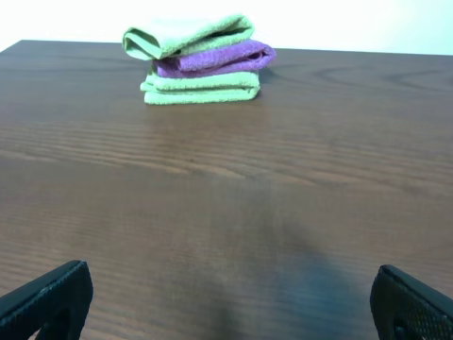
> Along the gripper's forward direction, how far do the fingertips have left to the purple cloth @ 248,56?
Roughly 374 millimetres.
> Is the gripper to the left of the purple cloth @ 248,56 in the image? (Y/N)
Y.
